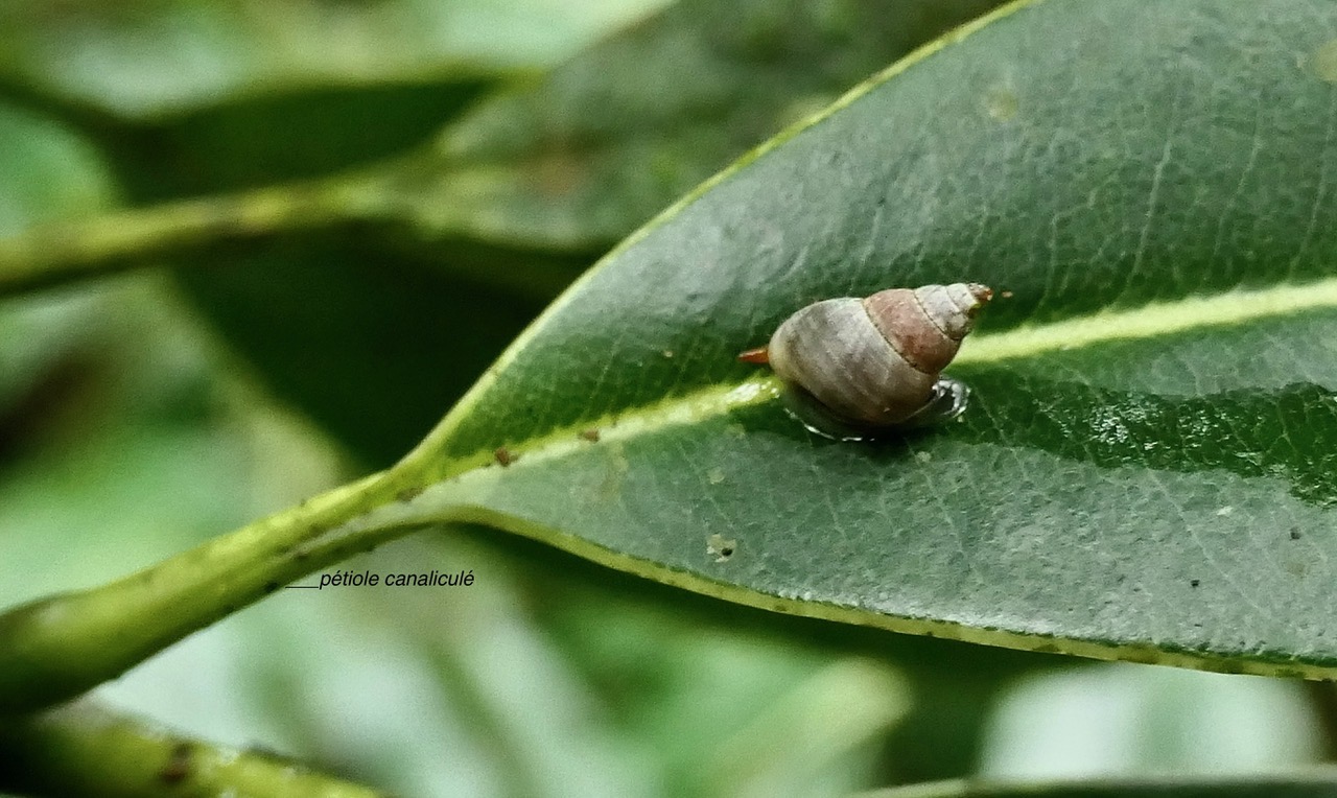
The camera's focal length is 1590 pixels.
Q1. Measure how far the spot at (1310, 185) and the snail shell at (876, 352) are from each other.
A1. 22 millimetres

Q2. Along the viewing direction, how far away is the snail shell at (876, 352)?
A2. 78 millimetres

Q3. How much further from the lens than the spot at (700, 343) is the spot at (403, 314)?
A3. 35 millimetres

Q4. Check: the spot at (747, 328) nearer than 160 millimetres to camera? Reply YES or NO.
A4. YES

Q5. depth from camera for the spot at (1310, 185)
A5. 75 millimetres

